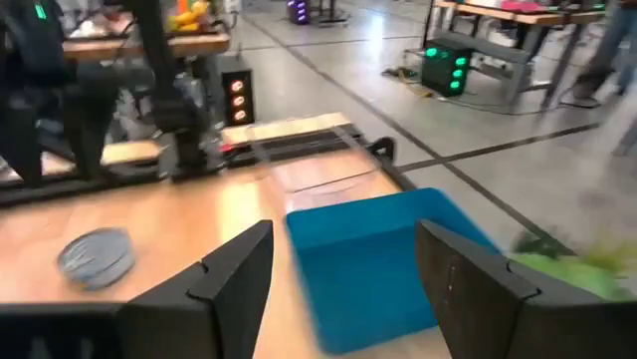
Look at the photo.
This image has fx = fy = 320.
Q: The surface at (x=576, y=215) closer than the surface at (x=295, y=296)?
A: No.
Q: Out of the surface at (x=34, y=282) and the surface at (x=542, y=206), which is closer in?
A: surface at (x=34, y=282)
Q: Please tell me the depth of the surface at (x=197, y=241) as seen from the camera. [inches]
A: 19.8
